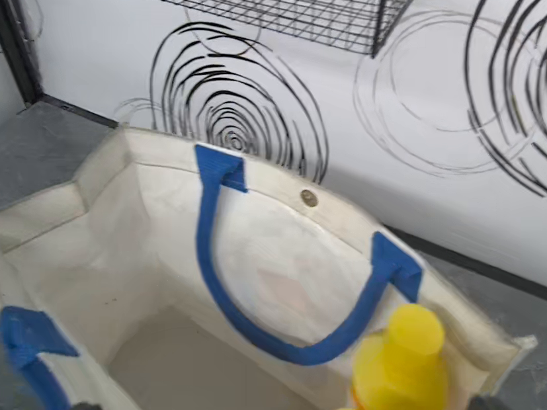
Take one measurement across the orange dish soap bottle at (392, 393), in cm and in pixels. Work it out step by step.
Physical size ≈ 5.0 cm
Edge pixels: (352, 393), (447, 393)
Apparent size = 447 - 352 = 95 px
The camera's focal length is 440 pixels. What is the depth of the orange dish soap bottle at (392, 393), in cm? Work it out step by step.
Distance from the camera = focal length * physical size / apparent size = 440 * 5.0 / 95 = 23.2 cm
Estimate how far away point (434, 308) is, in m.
0.256
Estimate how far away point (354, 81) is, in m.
0.541
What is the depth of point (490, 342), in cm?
22.6
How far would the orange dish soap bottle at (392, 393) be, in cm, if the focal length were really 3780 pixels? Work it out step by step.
Distance from the camera = focal length * physical size / apparent size = 3780 * 5.0 / 95 = 198.9 cm
